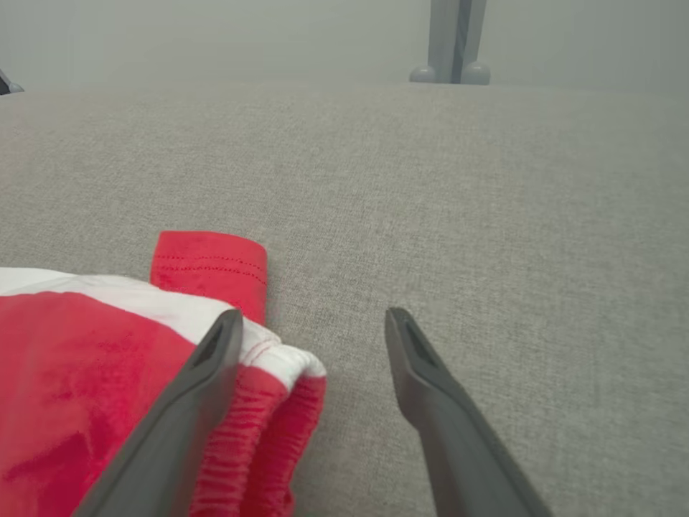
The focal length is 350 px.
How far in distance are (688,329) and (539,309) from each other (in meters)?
0.05

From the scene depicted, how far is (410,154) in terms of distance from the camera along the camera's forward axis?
0.22 metres

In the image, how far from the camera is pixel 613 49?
0.48 meters

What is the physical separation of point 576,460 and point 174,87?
40.7 cm

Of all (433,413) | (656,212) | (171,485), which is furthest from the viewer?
(656,212)

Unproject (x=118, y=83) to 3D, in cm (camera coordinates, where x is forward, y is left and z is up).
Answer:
(70.7, 46.8, 36.3)

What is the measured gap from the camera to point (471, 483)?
61 millimetres

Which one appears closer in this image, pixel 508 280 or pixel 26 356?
pixel 26 356

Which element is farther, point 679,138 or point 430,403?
point 679,138

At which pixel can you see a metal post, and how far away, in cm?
[451, 43], 52.6 cm

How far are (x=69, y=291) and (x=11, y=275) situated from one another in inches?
2.32

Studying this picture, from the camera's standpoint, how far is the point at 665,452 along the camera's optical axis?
0.371ft

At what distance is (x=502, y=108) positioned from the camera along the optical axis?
0.25 meters

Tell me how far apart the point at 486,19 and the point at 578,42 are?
11.8cm

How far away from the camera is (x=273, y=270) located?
169 millimetres

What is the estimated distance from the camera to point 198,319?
0.373ft

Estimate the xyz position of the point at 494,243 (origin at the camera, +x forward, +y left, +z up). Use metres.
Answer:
(0.169, -0.067, 0.006)

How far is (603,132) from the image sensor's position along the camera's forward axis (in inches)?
8.76
